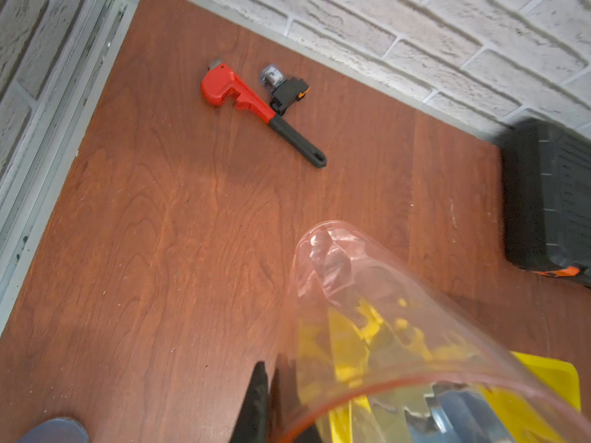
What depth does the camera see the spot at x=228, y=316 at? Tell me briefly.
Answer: The spot at x=228, y=316 sits about 0.326 m away.
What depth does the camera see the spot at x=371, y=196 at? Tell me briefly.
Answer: The spot at x=371, y=196 sits about 0.453 m away.
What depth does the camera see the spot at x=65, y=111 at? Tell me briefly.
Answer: The spot at x=65, y=111 sits about 0.319 m away.
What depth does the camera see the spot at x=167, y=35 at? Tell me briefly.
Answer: The spot at x=167, y=35 sits about 0.375 m away.
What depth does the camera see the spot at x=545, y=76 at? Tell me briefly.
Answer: The spot at x=545, y=76 sits about 0.488 m away.
